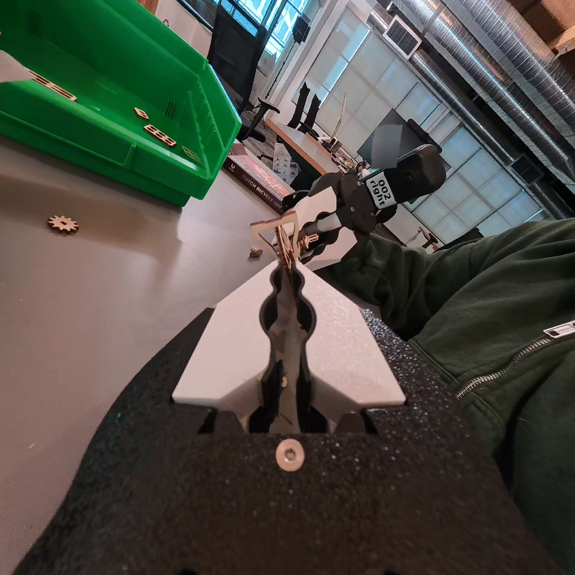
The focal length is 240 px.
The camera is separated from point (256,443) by 5 cm.
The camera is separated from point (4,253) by 13 cm.
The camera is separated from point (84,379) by 11 cm.
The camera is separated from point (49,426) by 10 cm.
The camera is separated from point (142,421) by 6 cm.
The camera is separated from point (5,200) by 15 cm.
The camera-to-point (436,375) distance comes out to 7 cm.
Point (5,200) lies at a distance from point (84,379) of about 13 cm.
